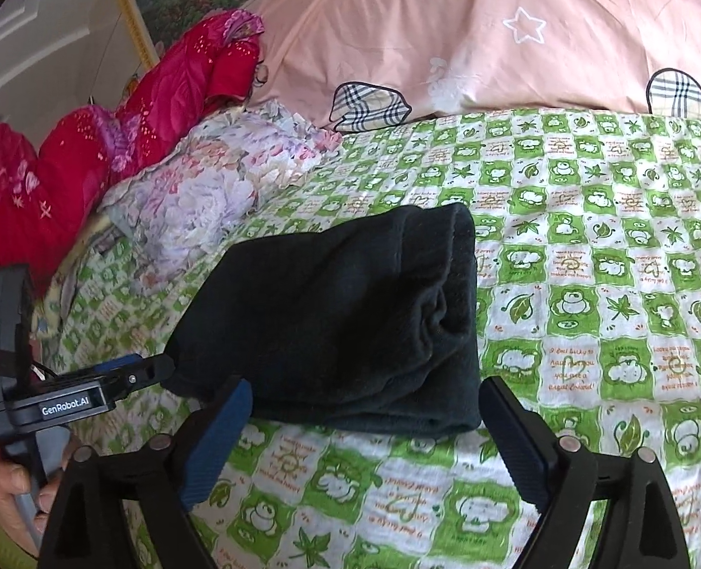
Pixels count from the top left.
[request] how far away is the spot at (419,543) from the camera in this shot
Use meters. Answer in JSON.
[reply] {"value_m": 0.112}
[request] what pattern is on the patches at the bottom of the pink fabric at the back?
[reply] Plaid check
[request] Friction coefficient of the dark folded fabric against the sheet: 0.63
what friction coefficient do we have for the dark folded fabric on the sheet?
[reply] The friction coefficient is 0.63.
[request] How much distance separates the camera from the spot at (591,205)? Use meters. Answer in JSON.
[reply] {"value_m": 0.230}
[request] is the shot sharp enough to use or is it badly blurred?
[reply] Fairly sharp, usable
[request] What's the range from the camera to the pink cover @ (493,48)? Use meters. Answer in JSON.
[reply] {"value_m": 0.303}
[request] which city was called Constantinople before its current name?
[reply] Istanbul was formerly called Constantinople.
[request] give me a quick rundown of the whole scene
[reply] A folded dark piece of fabric lies on a bed covered with a green and white printed sheet, with gripper jaws reaching in from the bottom. Pink bedding is along the back, and red and floral bedding is piled at the left. Part of a second device and a hand show at the left edge.
